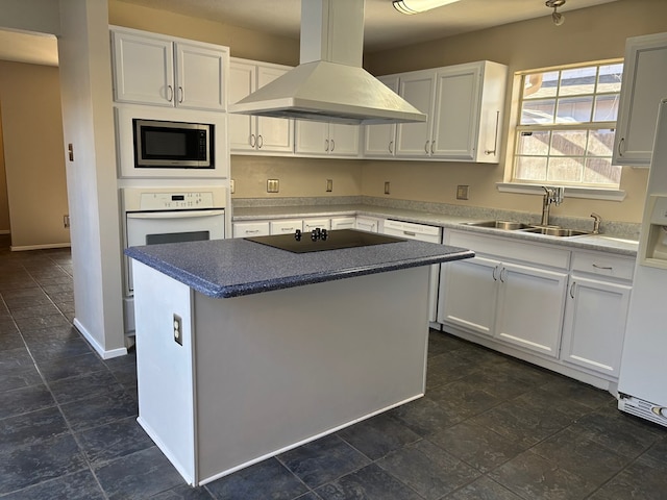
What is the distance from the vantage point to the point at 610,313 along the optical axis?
2.89 metres

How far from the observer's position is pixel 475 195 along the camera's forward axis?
4.27m

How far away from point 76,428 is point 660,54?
3.71m

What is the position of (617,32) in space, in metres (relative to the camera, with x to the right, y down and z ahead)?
(1.93, -1.47, 3.31)

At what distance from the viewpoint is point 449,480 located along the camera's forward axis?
6.92ft

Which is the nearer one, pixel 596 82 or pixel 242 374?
pixel 242 374

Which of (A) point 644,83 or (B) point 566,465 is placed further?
(A) point 644,83

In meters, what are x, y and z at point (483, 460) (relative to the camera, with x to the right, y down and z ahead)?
(0.69, 0.98, 2.26)

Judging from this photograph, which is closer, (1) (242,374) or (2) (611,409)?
(1) (242,374)

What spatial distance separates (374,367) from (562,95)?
2.62m

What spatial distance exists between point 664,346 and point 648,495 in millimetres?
831

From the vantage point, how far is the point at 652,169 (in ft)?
8.33

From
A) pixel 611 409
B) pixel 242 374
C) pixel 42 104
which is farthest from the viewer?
pixel 42 104

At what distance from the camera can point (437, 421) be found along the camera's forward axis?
8.55 feet

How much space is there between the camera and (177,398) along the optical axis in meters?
2.10

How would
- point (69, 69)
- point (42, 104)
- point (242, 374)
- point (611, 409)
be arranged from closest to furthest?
point (242, 374) → point (611, 409) → point (69, 69) → point (42, 104)

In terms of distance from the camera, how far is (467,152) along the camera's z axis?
13.0ft

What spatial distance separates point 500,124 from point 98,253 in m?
3.19

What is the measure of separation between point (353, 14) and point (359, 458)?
2.16 metres

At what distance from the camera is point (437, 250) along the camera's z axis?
259 centimetres

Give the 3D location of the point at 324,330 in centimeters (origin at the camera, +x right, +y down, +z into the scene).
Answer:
(-4, 39, 235)

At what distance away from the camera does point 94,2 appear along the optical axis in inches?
116

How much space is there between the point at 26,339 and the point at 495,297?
3.43 m
